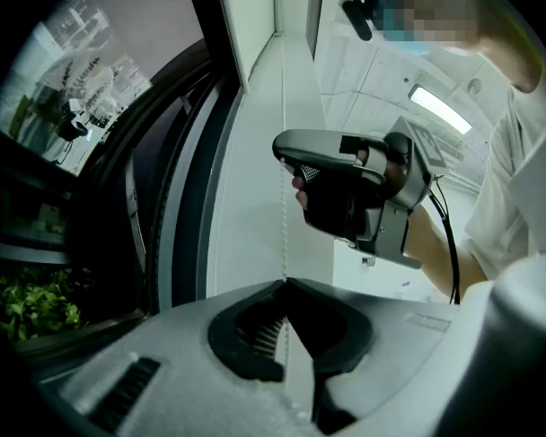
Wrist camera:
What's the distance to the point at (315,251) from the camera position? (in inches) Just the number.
8.9
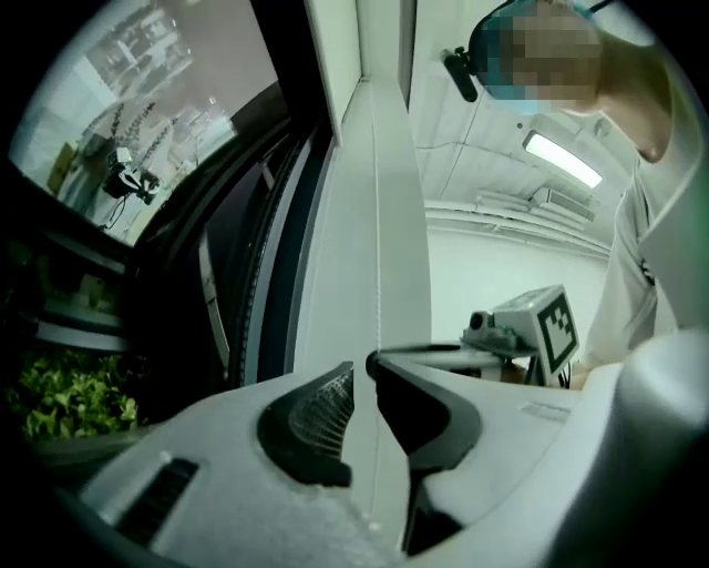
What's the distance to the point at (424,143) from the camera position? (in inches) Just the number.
46.8
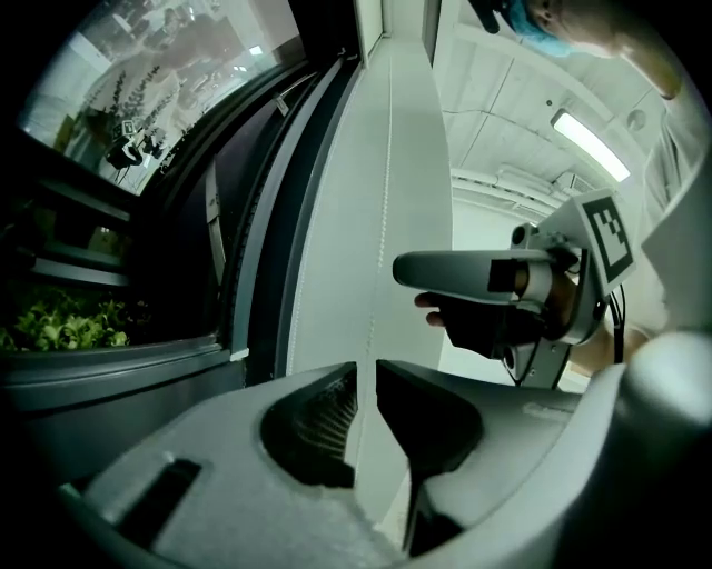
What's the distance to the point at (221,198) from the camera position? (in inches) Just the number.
9.6
